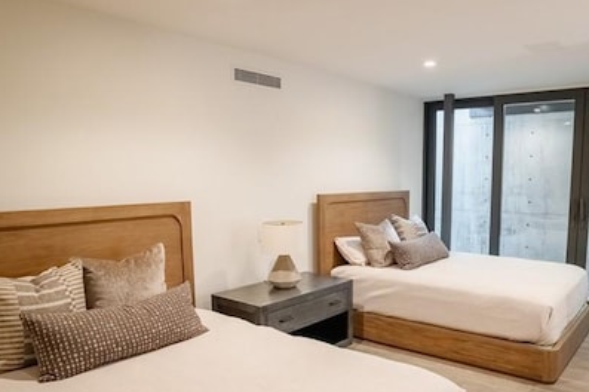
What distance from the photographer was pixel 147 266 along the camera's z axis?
2598 millimetres

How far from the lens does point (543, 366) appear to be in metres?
2.91

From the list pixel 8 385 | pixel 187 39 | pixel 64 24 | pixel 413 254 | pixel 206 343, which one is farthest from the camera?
pixel 413 254

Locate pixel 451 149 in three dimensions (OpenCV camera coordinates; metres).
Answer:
(1.88, -0.55, 5.31)

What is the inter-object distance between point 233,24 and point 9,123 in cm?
135

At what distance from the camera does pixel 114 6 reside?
2767 mm

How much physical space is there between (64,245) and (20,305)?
0.56 m

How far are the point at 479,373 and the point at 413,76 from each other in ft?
9.10

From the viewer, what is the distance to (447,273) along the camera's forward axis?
3762 millimetres

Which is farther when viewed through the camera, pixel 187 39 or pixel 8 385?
pixel 187 39

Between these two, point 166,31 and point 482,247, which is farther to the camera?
point 482,247

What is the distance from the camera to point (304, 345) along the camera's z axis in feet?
7.35

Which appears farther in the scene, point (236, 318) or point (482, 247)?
point (482, 247)

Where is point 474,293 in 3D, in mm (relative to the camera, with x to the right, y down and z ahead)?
(1381, 745, 3298)

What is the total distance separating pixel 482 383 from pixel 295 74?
9.37 feet

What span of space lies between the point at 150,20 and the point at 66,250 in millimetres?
1437

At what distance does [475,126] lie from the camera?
18.0 feet

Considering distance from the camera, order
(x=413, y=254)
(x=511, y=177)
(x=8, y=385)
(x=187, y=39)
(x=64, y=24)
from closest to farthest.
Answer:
(x=8, y=385), (x=64, y=24), (x=187, y=39), (x=413, y=254), (x=511, y=177)

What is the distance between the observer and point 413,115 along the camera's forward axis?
220 inches

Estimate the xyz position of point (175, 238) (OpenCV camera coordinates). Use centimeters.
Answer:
(-77, 29, 312)

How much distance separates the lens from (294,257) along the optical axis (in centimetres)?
397

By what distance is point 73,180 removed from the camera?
275cm

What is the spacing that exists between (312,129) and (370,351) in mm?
1995
